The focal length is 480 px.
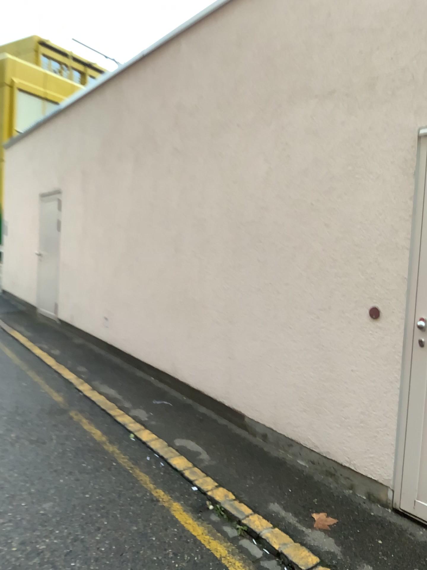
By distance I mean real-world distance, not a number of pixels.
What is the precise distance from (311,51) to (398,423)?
7.96 ft

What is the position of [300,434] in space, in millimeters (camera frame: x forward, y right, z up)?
(3248, 597, -1057)

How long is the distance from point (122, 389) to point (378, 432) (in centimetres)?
261

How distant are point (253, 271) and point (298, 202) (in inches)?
26.0

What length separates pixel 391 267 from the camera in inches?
105

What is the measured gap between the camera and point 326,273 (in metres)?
3.08

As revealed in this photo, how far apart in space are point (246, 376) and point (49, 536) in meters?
1.82

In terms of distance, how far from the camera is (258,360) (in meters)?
3.60

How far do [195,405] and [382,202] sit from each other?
8.00 feet

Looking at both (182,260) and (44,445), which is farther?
(182,260)

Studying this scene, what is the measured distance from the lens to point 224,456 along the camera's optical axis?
326cm

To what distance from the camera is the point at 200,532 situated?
248 centimetres

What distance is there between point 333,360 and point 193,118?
2.54m

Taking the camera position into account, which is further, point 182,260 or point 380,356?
point 182,260

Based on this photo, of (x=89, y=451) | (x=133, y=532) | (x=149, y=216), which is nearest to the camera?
(x=133, y=532)

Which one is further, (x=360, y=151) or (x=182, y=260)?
(x=182, y=260)

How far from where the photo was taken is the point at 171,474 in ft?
9.97

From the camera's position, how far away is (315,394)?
3.13 m

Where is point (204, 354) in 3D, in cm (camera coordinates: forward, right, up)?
(417, -7, -66)

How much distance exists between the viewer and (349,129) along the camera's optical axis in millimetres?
2939

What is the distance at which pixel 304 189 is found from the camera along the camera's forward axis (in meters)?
3.23

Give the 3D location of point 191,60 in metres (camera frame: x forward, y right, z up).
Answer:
(4.40, -0.20, 2.02)

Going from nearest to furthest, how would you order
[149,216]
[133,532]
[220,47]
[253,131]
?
[133,532], [253,131], [220,47], [149,216]
